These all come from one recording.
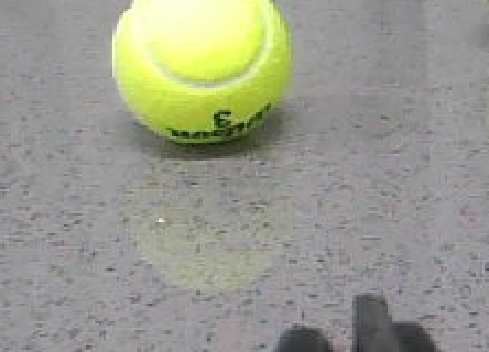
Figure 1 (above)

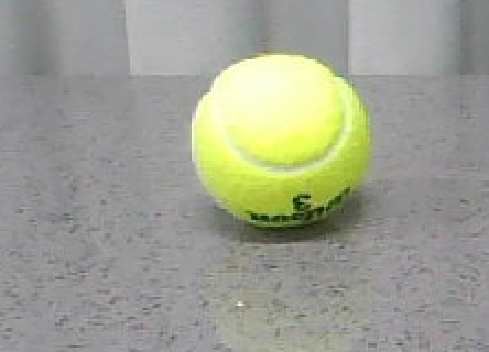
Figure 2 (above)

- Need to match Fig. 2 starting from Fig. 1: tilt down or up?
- up
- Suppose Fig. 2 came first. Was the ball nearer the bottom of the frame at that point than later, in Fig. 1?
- yes
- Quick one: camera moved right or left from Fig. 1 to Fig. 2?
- left
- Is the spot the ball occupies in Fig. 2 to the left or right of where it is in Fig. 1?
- right
